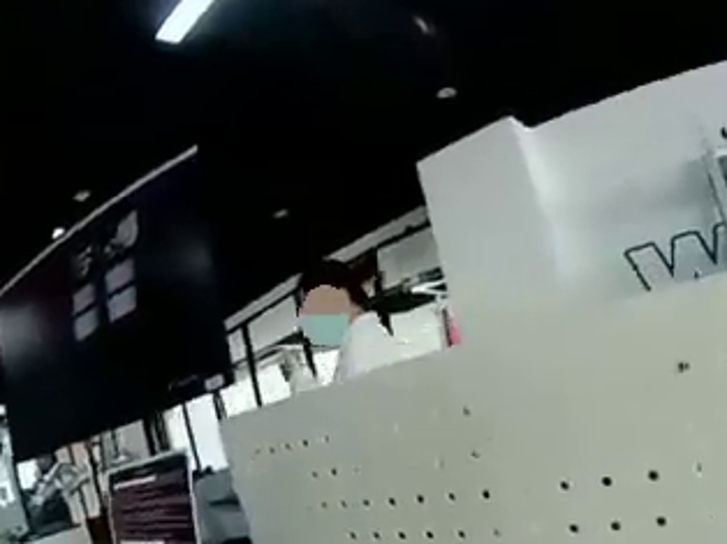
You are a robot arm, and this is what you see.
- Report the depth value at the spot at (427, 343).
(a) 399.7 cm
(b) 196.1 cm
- a
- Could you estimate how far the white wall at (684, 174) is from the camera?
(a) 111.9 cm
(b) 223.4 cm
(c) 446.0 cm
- b
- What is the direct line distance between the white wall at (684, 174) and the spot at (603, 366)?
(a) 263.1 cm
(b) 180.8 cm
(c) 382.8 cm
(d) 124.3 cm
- a
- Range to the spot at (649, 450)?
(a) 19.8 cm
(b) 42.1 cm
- a
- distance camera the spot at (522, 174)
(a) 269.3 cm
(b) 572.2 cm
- a
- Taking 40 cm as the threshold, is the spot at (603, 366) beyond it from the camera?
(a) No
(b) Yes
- a
